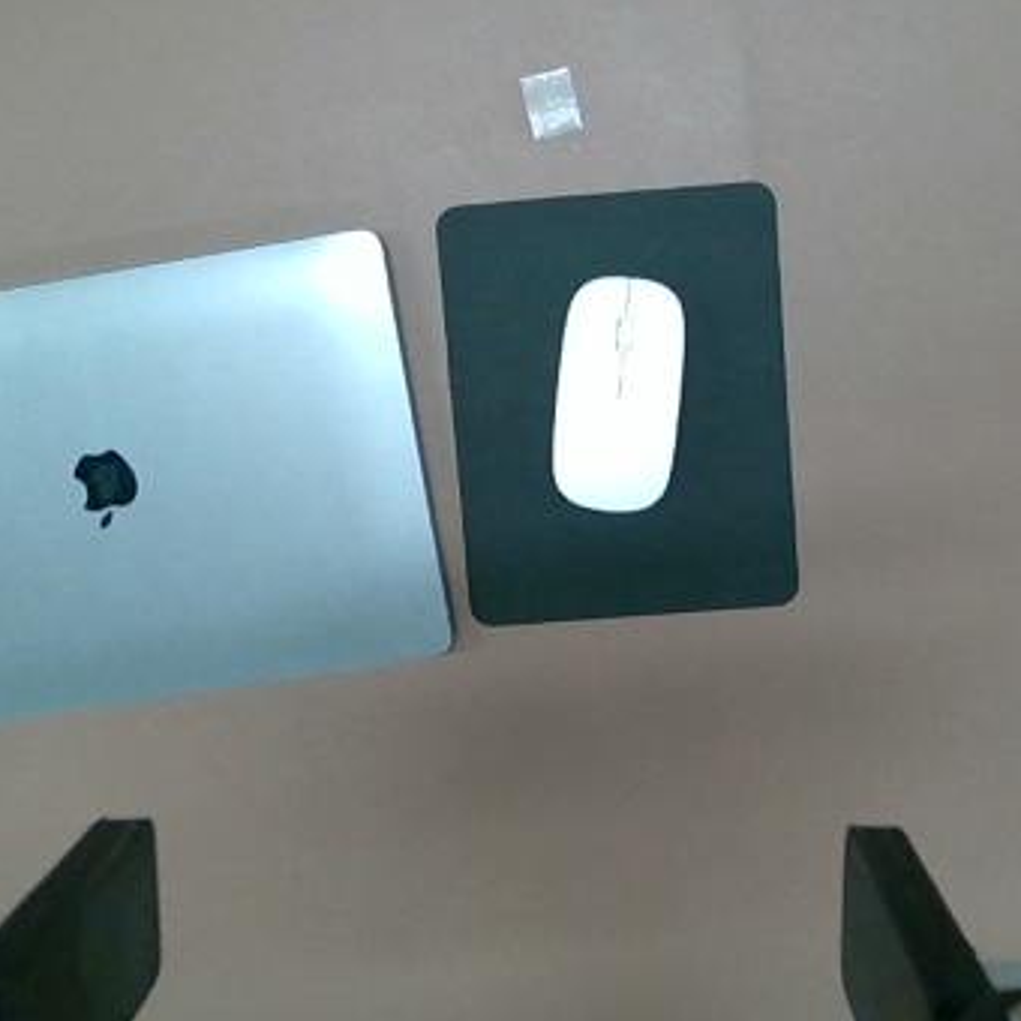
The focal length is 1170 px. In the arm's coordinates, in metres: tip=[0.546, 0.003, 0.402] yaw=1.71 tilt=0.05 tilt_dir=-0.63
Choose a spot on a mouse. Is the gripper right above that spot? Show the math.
Mouse: pixel (623, 337)
Going straight down, the gripper lands at: (586, 436)
Gap right in the picture ≈ 0.019 m
Gap up in the picture ≈ 0.047 m
Picture right, in the arm's axes = (cos(yaw), sin(yaw)) = (cos(1.71), sin(1.71)) = (-0.139, 0.990)
Picture up, in the arm's axes = (-sin(yaw), cos(yaw)) = (-0.990, -0.139)
Move = gap right · picture right + gap up · picture up = 0.019 · (-0.139, 0.990) + 0.047 · (-0.990, -0.139) = (-0.049, 0.012) m
New position = tip + move = (0.546, 0.003) + (-0.049, 0.012) = (0.497, 0.015) m
Length of the move = √((-0.049)² + 0.012²) = 0.050 m
Lined up (within 0.02 m)? 0.050 ≥ 0.02, so no
